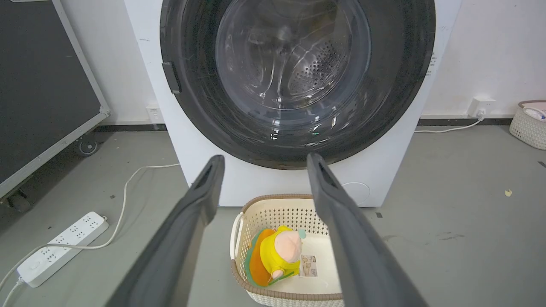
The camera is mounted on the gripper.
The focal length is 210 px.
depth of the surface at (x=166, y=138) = 112.7 centimeters
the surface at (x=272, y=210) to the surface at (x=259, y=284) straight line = 17.7 centimeters
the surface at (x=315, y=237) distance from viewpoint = 60.8 centimeters
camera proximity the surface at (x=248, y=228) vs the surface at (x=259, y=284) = The surface at (x=259, y=284)
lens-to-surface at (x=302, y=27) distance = 40.1 centimeters
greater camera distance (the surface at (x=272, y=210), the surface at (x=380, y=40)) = The surface at (x=272, y=210)
